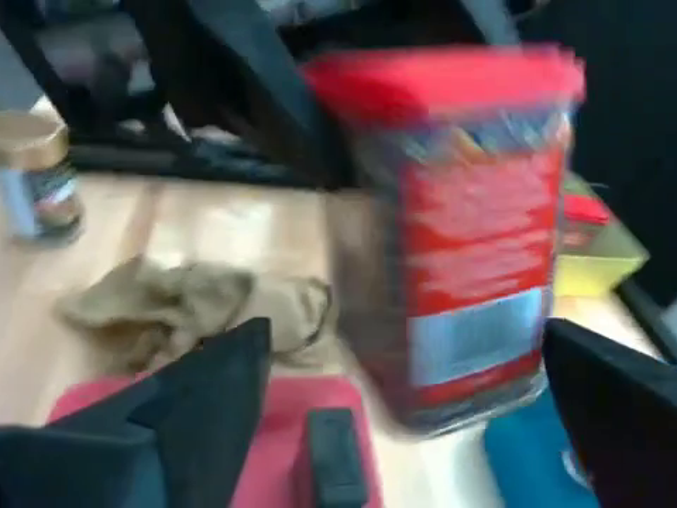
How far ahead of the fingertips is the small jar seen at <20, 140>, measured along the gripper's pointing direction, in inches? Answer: approximately 10.9 inches
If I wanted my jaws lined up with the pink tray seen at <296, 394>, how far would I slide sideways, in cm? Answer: 5.6 centimetres left
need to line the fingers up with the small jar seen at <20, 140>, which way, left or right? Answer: left
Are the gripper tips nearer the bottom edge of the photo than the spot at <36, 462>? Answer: no
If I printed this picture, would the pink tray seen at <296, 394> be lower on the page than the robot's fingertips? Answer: yes
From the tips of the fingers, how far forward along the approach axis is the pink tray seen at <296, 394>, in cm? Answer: approximately 16.4 centimetres
